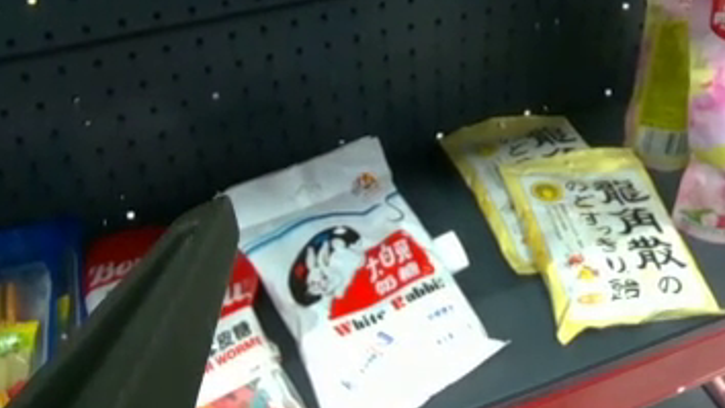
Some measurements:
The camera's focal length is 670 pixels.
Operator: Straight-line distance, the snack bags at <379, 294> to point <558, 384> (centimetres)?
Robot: About 14.4 cm
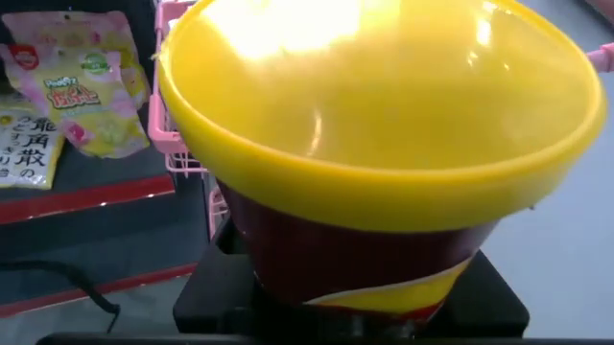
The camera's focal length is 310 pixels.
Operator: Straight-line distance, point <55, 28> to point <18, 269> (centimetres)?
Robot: About 71.8 cm
